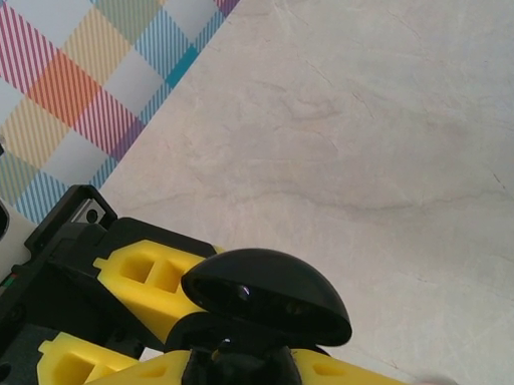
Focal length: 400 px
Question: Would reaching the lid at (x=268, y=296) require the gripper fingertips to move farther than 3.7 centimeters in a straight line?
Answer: No.

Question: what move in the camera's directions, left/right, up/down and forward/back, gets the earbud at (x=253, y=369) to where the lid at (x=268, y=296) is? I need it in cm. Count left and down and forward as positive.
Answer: -0.4, -1.6, 1.0

